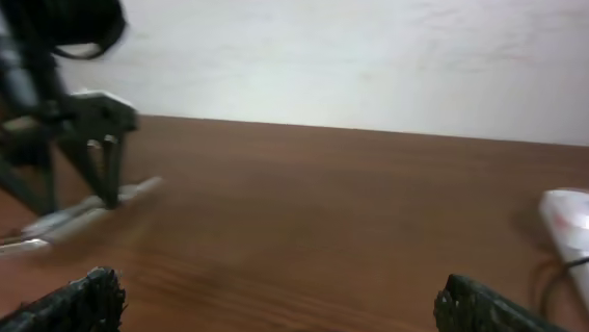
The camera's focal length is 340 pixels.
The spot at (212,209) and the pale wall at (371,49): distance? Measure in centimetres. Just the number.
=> 36.1
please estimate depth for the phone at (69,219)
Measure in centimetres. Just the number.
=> 27.4
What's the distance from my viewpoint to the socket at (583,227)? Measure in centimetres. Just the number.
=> 29.6
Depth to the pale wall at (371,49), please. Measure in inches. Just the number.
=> 21.8
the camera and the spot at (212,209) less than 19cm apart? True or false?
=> False
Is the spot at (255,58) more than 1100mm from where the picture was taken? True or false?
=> False
